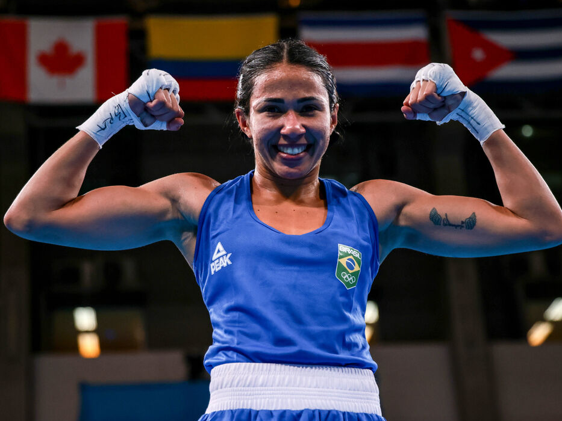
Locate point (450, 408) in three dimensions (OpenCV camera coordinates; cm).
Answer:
(199, 233, 807)

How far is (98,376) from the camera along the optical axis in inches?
311

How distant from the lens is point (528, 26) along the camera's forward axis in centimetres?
713

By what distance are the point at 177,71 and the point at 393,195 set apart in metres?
5.21

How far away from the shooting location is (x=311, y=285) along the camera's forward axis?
1.78 m

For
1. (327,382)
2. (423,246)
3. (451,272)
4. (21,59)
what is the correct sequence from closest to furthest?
(327,382) < (423,246) < (21,59) < (451,272)

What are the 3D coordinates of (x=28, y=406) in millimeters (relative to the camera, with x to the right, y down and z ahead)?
(-2873, 2232, 7786)

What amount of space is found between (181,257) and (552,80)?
481cm

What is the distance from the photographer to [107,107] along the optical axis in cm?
210

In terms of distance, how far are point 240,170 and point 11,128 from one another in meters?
2.87

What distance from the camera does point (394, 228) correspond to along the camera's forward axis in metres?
2.13

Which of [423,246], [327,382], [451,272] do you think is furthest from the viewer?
[451,272]

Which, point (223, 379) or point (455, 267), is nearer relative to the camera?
point (223, 379)

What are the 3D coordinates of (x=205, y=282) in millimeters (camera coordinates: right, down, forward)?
(-212, 204, 1922)

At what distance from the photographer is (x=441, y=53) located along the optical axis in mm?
8388

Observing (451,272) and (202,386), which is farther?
(451,272)

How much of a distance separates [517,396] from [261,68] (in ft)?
23.4

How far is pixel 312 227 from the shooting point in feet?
6.45

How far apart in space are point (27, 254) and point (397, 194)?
6.91m

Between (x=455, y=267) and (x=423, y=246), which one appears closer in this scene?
(x=423, y=246)

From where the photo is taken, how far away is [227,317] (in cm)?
179

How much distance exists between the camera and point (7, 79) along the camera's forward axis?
6.86 meters

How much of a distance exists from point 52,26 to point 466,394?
19.9ft
